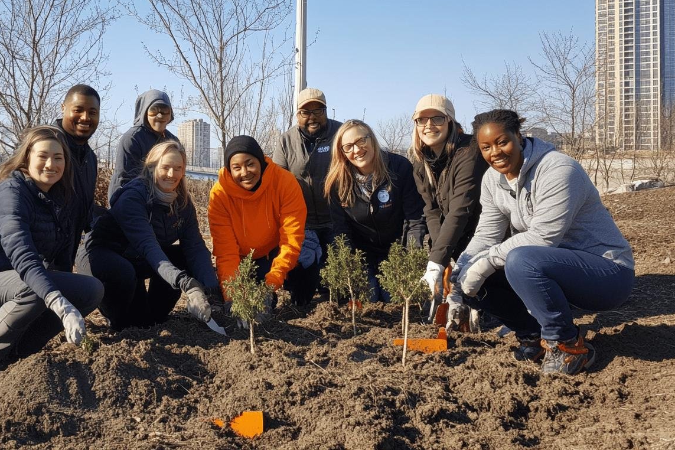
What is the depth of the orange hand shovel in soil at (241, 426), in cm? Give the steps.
Edges: (211, 421), (264, 420)
True size ≈ 24.1 cm
Size in the image = sqrt((264 - 211)^2 + (421 - 420)^2) = 53 px
Focal length ≈ 570 px
Depth = focal length * true size / size in the image = 570 * 24.1 / 53 = 259.2 cm
